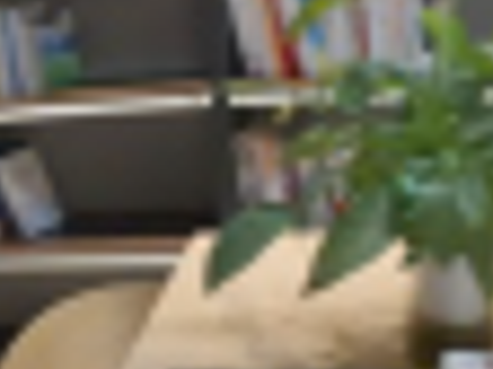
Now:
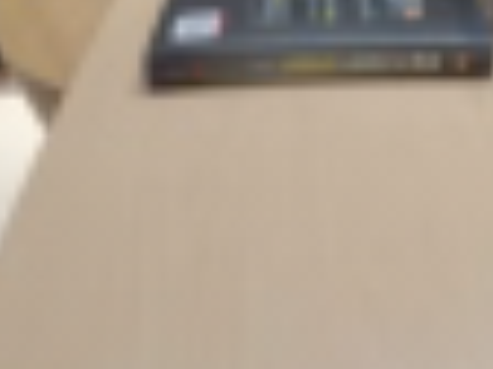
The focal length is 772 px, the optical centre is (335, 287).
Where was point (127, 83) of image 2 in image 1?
out of view
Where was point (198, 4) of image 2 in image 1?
out of view
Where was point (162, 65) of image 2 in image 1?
out of view
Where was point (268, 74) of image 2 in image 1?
out of view
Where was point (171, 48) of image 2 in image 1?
out of view
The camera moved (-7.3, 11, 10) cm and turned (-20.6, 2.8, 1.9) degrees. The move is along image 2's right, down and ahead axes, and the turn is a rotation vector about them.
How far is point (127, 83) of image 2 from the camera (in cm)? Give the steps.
Match in image 1: out of view, so can't triangulate
Estimated depth ~ 54.2 cm
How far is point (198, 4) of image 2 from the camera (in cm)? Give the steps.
Match in image 1: out of view, so can't triangulate
Estimated depth ~ 56.8 cm
